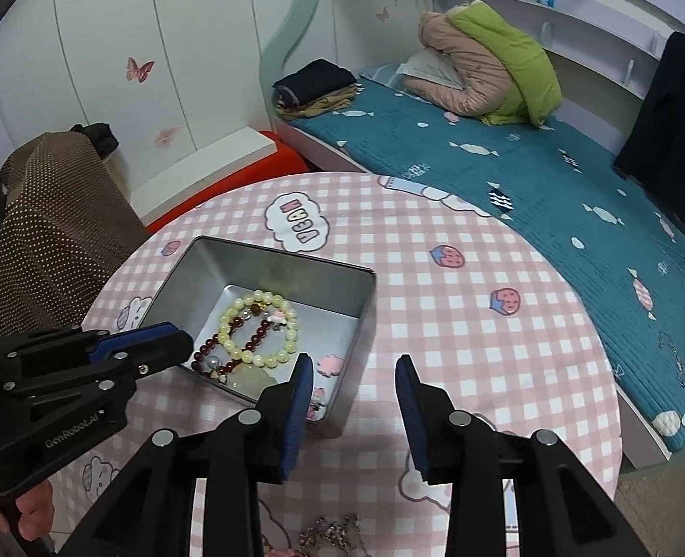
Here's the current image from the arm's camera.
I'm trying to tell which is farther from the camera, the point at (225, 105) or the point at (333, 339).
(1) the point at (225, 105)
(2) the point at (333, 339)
1
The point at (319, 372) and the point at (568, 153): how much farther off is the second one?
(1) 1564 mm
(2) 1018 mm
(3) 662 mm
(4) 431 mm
3
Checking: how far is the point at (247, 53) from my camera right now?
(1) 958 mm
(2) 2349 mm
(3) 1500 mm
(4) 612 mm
1
